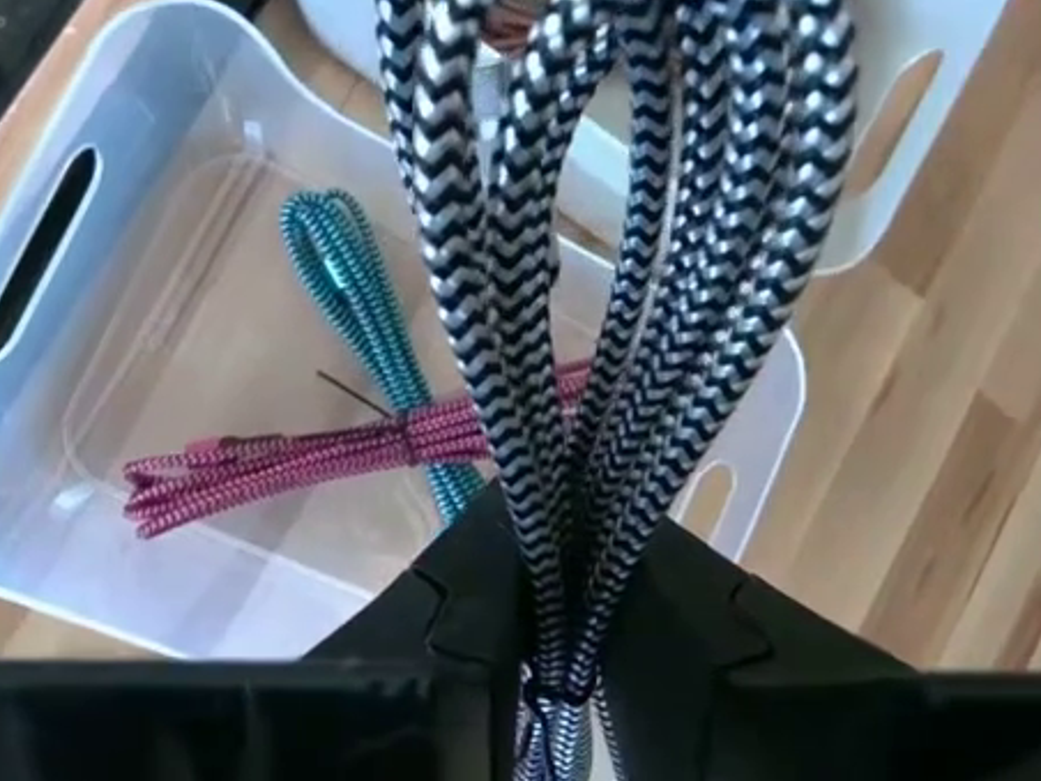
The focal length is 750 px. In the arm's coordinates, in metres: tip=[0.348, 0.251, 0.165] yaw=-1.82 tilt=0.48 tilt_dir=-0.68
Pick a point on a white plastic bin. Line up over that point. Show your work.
White plastic bin: at (171, 346)
Spot straight below the gripper: (435, 490)
Offset right in the image ≈ -0.081 m
Offset up in the image ≈ 0.044 m
Image right, in the arm's axes = (cos(yaw), sin(yaw)) = (cos(-1.82), sin(-1.82)) = (-0.247, -0.969)
Image up, in the arm's axes = (-sin(yaw), cos(yaw)) = (0.969, -0.247)
Move = offset right × image right + offset up × image up = -0.081 × (-0.247, -0.969) + 0.044 × (0.969, -0.247) = (0.063, 0.068) m
Target = tip + move = (0.348, 0.251) + (0.063, 0.068) = (0.411, 0.319) m
Distance to move = √(0.063² + 0.068²) = 0.093 m
Lined up before the move (within 0.02 m)? 0.093 ≥ 0.02, so no
